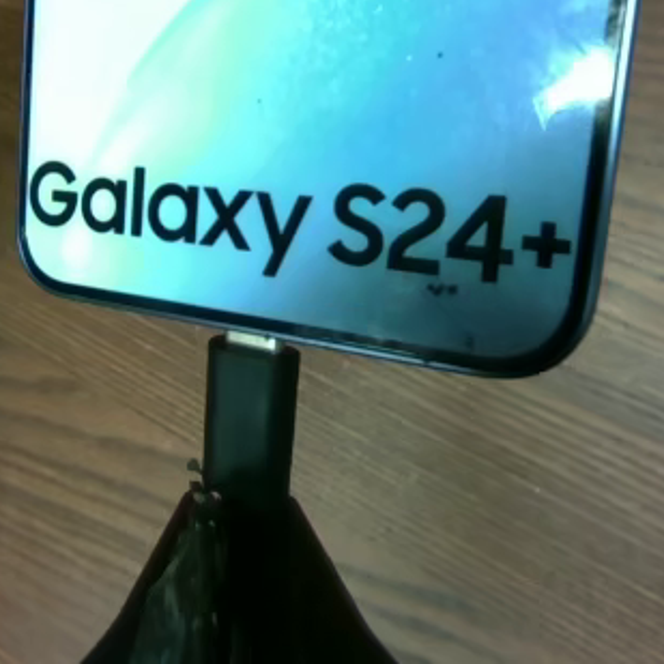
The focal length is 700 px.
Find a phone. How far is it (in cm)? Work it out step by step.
Pixel: (329, 59)
Edge pixels: (25, 113), (620, 134)
Size in pixels = sqrt((620 - 25)**2 + (134 - 113)**2) = 595 px
Actual size ~ 6.6 cm
Distance from the camera = focal length * actual size / size in pixels = 700 * 6.6 / 595 = 7.8 cm
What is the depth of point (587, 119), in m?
0.066
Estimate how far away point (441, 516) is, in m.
0.253
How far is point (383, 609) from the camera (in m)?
0.255
